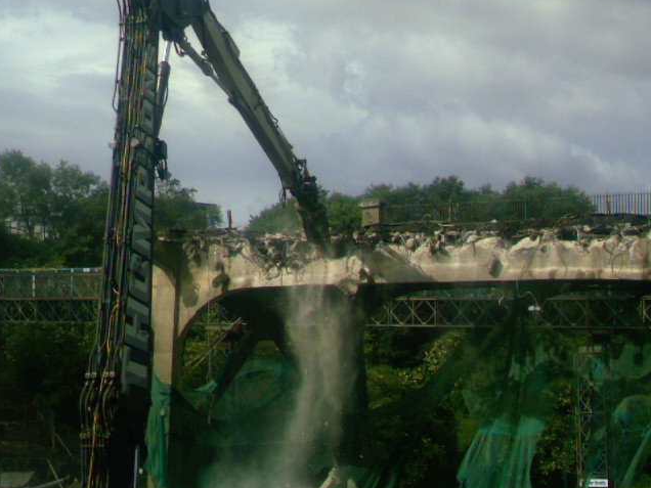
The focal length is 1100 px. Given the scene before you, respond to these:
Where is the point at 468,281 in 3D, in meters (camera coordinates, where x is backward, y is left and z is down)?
(-19.34, -2.51, 0.66)

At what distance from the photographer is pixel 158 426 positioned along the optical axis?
21.0 metres

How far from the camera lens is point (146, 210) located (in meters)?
15.7

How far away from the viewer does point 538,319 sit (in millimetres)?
24146

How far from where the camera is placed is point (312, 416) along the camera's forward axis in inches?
780

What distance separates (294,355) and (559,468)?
1586cm

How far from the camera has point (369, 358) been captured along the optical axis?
4713 centimetres

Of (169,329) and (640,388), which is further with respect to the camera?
(169,329)

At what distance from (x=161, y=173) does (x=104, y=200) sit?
186 ft

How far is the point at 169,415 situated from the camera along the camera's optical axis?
68.3ft

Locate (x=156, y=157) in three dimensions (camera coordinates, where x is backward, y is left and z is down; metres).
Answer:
(-16.06, 2.47, -1.27)

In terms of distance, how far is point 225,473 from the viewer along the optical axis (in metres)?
20.1

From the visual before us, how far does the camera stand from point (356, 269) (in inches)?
796

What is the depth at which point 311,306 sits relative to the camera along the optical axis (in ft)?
69.0

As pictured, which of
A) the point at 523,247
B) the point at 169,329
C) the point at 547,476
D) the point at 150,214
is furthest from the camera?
the point at 547,476

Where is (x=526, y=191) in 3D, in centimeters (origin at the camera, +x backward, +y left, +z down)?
(-6964, -1277, -331)

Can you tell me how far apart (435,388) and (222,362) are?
18.4m

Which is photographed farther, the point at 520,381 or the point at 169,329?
the point at 169,329

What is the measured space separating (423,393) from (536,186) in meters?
56.1

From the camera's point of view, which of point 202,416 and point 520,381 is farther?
point 202,416

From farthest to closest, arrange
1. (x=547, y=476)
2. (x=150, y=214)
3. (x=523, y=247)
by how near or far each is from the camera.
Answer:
(x=547, y=476), (x=523, y=247), (x=150, y=214)

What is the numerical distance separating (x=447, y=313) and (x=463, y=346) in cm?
1294

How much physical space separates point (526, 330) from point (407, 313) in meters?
15.3
